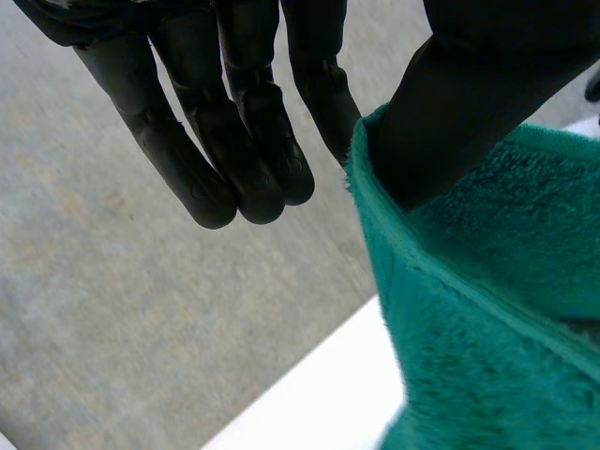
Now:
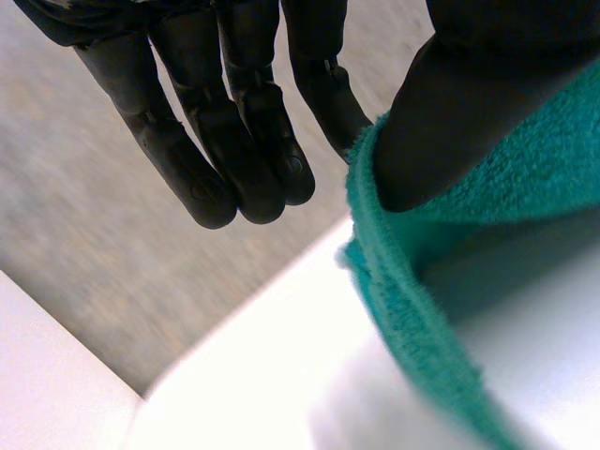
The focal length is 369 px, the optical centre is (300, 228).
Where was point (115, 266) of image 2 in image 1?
[95, 405]
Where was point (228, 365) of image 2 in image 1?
out of view
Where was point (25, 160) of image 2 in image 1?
[23, 310]
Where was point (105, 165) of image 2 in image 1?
[96, 312]
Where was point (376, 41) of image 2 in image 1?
[337, 204]
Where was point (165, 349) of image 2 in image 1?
out of view
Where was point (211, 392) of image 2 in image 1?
out of view
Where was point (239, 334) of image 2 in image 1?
out of view
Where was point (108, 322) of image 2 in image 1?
out of view
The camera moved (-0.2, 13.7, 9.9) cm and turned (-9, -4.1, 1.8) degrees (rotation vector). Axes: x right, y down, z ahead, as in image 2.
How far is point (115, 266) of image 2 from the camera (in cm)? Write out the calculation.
In image 1: (95, 405)
Lens distortion: small
With the camera's turn undone = (95, 405) rotated by (9, 4.1, -1.8) degrees = (143, 339)
Parallax in y = 339 - 266 = 73 px
Pixels from centre = 339 - 228 = 111 px
Depth = (focal length * move down - pixels from centre * move ahead) / parallax = (369 * 13.7 - 111 * 9.9) / 73 = (5055.3 - 1098.9) / 73 = 3956.4 / 73 = 54.2 cm
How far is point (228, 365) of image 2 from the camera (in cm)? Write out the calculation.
In image 1: out of view, so can't triangulate
Depth: about 43.0 cm
